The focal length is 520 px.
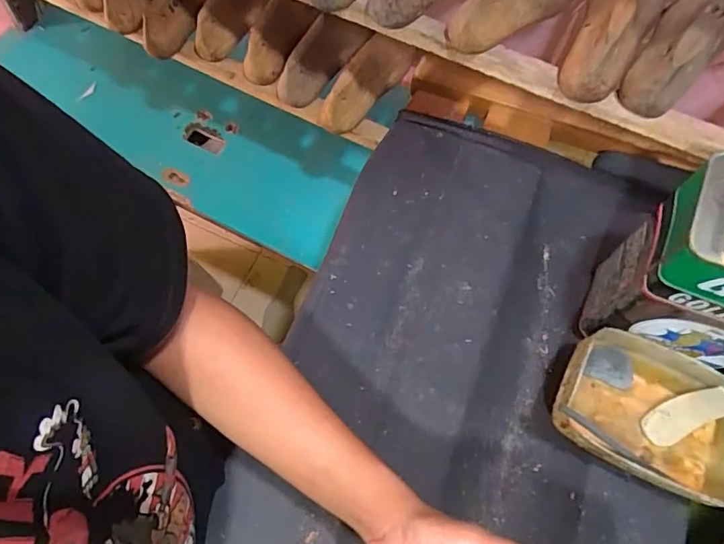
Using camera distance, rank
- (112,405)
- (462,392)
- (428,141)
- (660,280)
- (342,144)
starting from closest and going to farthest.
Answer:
(112,405) → (660,280) → (462,392) → (428,141) → (342,144)

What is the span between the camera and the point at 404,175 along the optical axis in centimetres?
70.3

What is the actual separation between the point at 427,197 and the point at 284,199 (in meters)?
0.388

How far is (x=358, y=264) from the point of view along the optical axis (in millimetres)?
650

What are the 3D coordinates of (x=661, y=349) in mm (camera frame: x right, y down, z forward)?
(306, 80, 557)

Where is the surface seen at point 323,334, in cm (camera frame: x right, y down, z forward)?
(-4.7, 7.5, 61.6)

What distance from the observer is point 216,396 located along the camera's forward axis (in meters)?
0.412

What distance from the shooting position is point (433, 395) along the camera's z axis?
0.595 metres

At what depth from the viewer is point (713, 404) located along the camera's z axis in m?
0.566

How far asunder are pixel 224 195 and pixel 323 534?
26.64 inches

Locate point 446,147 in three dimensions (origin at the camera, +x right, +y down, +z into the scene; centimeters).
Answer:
(11.4, -17.0, 72.3)

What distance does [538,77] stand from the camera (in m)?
0.543

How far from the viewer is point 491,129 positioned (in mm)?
761

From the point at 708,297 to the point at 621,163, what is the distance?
1.047 feet

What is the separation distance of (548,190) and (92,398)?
0.613 metres

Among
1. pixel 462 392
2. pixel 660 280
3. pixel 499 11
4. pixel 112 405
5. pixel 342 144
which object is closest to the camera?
pixel 112 405

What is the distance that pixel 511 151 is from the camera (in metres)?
0.718

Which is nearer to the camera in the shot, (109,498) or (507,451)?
(109,498)

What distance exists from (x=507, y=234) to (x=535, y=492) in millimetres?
303

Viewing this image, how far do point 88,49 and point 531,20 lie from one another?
3.404 feet

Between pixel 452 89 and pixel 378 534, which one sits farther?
pixel 452 89

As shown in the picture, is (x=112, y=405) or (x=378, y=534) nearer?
(x=112, y=405)

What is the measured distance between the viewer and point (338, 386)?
1.953ft
